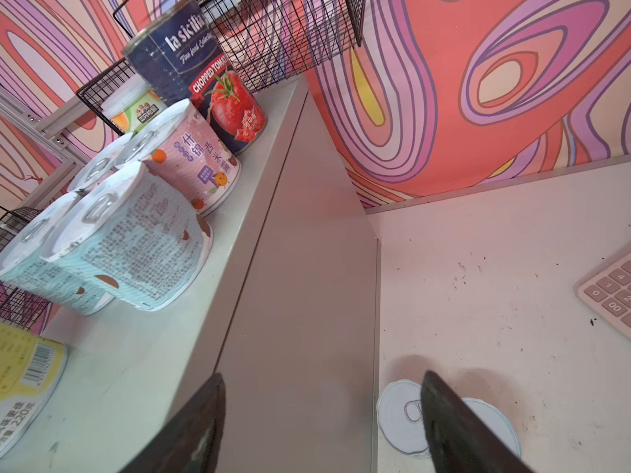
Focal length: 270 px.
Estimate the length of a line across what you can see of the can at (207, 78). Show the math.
Physical size: about 6.2 cm
Edges: (171, 105), (230, 62)
Apparent size = sqrt((230 - 171)^2 + (105 - 62)^2) = 73 px
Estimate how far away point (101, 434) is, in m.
0.138
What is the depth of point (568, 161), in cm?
49.1
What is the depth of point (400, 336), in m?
0.440
